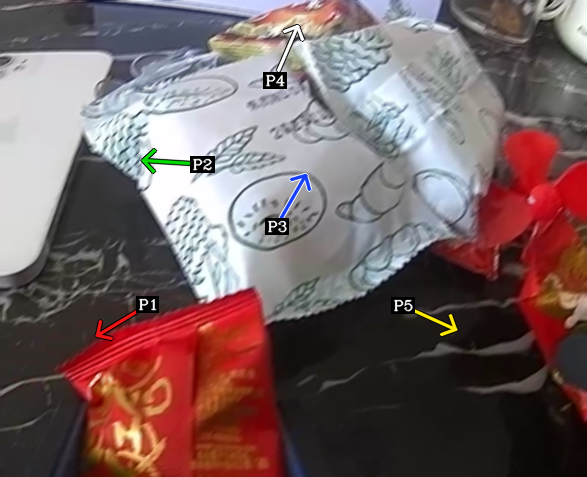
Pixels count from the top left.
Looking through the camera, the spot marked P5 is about 163 mm away.
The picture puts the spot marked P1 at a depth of 136 mm.
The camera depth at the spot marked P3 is 134 mm.
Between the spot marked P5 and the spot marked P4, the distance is 129 mm.
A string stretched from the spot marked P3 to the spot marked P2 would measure 50 mm.
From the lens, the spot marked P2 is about 147 mm away.
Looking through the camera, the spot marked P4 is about 195 mm away.
